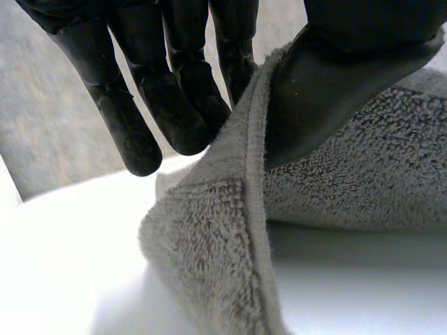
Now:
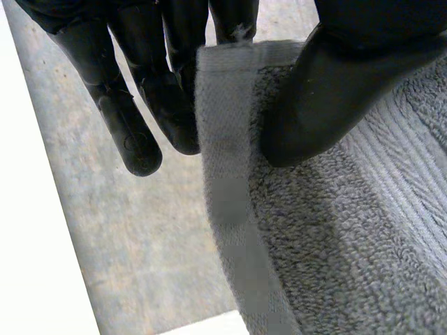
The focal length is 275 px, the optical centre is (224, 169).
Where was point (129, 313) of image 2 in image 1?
[43, 163]
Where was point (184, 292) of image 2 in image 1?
[99, 145]
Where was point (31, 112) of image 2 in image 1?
out of view
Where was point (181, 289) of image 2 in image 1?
[96, 142]
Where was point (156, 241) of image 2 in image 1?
[67, 92]
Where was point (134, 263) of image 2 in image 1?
[44, 114]
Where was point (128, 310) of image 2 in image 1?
[41, 160]
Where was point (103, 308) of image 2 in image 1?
[14, 158]
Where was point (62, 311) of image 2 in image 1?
out of view
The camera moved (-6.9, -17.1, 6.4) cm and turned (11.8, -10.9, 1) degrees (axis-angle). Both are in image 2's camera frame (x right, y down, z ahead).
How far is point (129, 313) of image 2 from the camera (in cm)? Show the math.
Match in image 1: (43, 163)
Lens distortion: small
Corrected for the turn = (43, 163) rotated by (-11.8, 10.9, -1) degrees = (109, 221)
Parallax in y = 221 − 313 = -92 px
Pixels from centre = 221 − 169 = 52 px
Depth = (focal length × move down − pixels from centre × move ahead) / parallax = (275 × (-17.1) − 52 × 6.4) / (-92) = (-4702.5 − 332.8) / (-92) = -5035.3 / (-92) = 54.7 cm
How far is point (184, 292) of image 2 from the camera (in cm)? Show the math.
Match in image 1: (99, 145)
Lens distortion: small
Corrected for the turn = (99, 145) rotated by (-11.8, 10.9, -1) degrees = (158, 203)
Parallax in y = 203 − 292 = -89 px
Pixels from centre = 203 − 169 = 34 px
Depth = (focal length × move down − pixels from centre × move ahead) / parallax = (275 × (-17.1) − 34 × 6.4) / (-89) = (-4702.5 − 217.6) / (-89) = -4920.1 / (-89) = 55.3 cm
